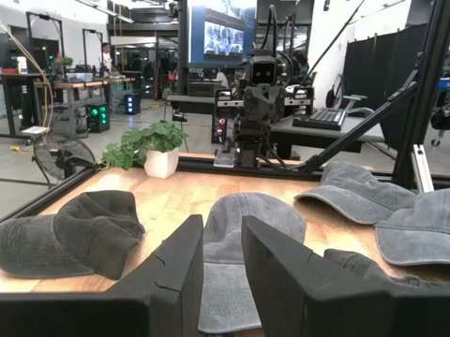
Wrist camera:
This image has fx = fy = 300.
Question: wrist cam: the stitched brim at x=410, y=247 above or below the jaws' center line, how far
A: up by 6.5 in B: down by 6.5 in
Answer: B

Question: gripper has to go right for the stitched brim at x=410, y=247?
A: No B: Yes
Answer: B

Question: How far forward, along the gripper's axis, is the stitched brim at x=410, y=247 from the tips of the jaws?
A: 16.8 in B: 9.1 in
Answer: B

